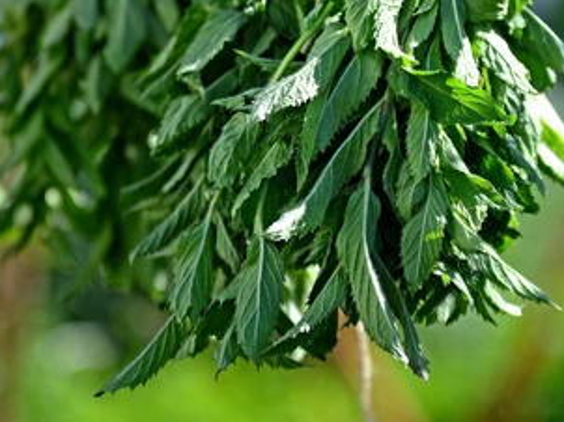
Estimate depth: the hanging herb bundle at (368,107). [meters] 0.71 meters
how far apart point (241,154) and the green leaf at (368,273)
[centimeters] 7 centimeters
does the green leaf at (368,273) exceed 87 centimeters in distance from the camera no
